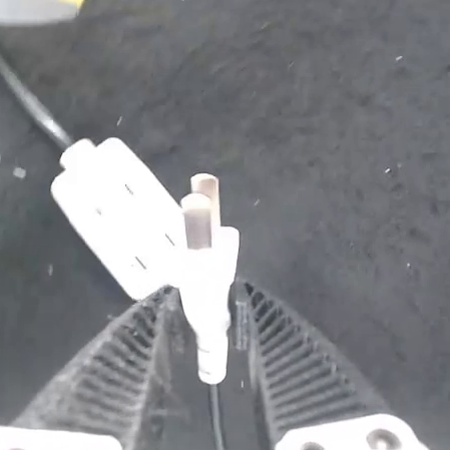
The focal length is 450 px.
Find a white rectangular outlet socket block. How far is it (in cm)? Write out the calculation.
Pixel: (121, 210)
Edge pixels: (87, 244), (161, 184)
Apparent size = √((161 - 87)² + (244 - 184)²) = 95 px
Real size ≈ 3.0 cm
Depth = focal length × real size / apparent size = 450 × 3.0 / 95 = 14.2 cm
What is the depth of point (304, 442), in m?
0.075
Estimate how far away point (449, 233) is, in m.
0.180
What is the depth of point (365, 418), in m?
0.080
